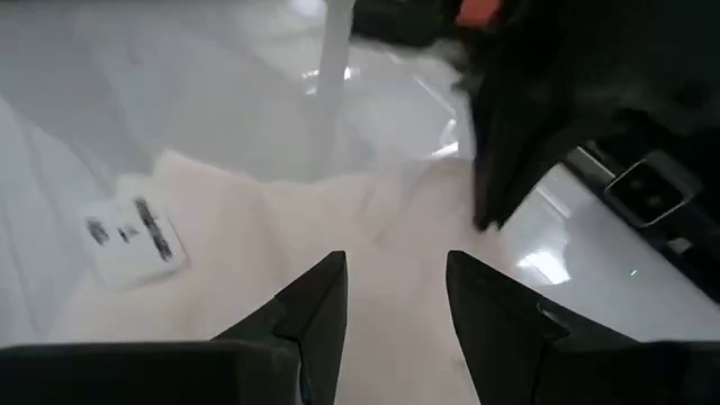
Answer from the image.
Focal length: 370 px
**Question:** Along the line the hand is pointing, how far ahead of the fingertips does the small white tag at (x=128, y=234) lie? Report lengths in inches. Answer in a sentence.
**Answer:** The along-axis distance from the fingertips to the small white tag at (x=128, y=234) works out to 3.6 inches.

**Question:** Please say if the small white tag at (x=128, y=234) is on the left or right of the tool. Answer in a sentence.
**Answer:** The lateral correction needed for the small white tag at (x=128, y=234) is to the left.

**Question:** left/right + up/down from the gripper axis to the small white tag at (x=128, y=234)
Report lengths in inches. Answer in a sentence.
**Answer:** Aligning the claw with the small white tag at (x=128, y=234) in gripper coordinates takes 5.7 inches to the left and 1.2 inches down.

